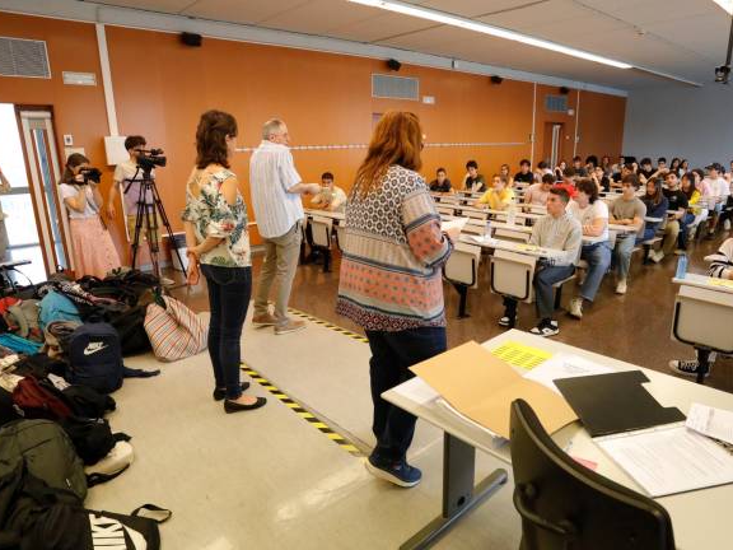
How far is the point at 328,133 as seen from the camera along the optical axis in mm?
8358

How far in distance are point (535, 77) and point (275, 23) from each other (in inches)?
297

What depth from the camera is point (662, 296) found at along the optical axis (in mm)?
5198

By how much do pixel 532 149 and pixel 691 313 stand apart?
34.5ft

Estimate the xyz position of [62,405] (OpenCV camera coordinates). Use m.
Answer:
(-1.60, 0.69, 2.73)

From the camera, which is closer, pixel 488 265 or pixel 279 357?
pixel 279 357

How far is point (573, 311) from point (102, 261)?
4.64m

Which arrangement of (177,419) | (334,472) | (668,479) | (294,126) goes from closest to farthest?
(668,479)
(334,472)
(177,419)
(294,126)

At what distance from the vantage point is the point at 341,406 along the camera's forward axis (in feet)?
9.82

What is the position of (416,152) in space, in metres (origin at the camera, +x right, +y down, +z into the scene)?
(0.19, -0.45, 1.83)

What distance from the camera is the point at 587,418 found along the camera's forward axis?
4.39 feet

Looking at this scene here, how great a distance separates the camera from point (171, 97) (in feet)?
21.5

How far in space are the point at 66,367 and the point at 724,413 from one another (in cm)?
339

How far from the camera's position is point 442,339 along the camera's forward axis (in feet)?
6.38

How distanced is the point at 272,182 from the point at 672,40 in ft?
24.9

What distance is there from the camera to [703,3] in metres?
5.68

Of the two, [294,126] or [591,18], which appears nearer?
[591,18]

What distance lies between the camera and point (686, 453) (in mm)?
1212

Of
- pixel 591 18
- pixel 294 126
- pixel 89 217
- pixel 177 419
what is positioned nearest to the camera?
pixel 177 419

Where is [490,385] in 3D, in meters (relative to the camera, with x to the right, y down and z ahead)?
(0.37, 0.33, 1.48)

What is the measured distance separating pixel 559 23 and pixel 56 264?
712 centimetres

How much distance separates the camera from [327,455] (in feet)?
8.31

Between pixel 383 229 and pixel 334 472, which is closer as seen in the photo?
pixel 383 229
